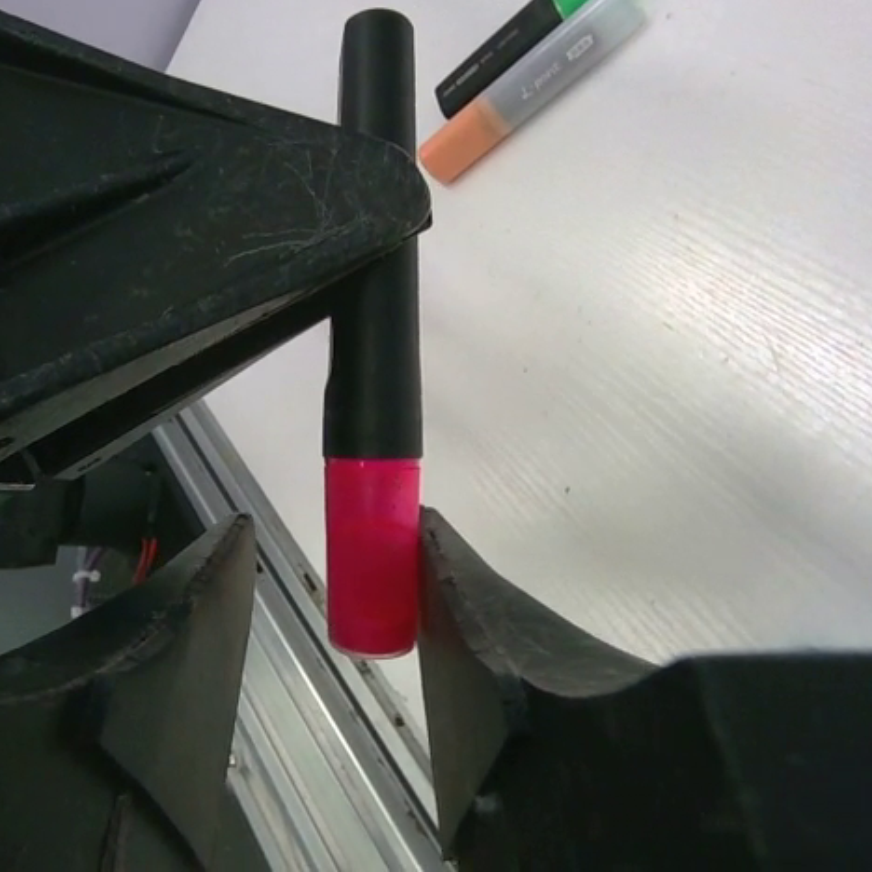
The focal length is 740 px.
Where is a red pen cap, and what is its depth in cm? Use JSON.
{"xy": [373, 494], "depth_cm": 11.2}
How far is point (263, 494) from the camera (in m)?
0.44
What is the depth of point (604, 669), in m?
0.07
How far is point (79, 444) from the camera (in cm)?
13.2
